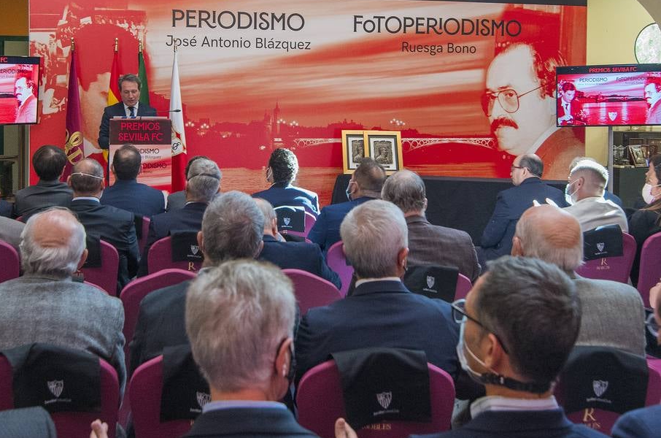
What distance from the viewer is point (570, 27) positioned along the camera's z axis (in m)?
8.92

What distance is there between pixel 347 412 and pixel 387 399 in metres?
0.11

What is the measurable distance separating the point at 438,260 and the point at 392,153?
4.73m

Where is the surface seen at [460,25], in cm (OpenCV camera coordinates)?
(135, -201, 860)

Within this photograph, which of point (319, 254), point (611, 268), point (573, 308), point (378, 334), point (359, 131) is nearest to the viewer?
point (573, 308)

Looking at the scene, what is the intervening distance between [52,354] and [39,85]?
227 inches

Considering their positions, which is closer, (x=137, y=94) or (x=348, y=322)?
(x=348, y=322)

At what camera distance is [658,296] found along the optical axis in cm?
186

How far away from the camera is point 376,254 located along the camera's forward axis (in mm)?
2519

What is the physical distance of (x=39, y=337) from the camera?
2.42m

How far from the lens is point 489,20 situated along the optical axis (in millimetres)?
8667

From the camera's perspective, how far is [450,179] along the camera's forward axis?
298 inches

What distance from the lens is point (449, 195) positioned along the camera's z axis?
751 cm

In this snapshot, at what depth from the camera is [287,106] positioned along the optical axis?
8.23 metres

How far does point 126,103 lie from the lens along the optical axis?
691 centimetres

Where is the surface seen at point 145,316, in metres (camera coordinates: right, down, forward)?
(-0.57, 0.30, 2.55)

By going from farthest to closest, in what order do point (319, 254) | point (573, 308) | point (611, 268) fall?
point (611, 268)
point (319, 254)
point (573, 308)

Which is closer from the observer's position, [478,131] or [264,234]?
[264,234]

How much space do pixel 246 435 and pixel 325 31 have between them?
725cm

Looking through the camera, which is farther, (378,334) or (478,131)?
(478,131)

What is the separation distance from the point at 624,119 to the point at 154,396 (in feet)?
23.3

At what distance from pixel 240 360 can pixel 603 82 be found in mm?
7564

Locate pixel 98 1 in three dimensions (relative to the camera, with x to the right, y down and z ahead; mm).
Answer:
(-2185, -2047, 7645)
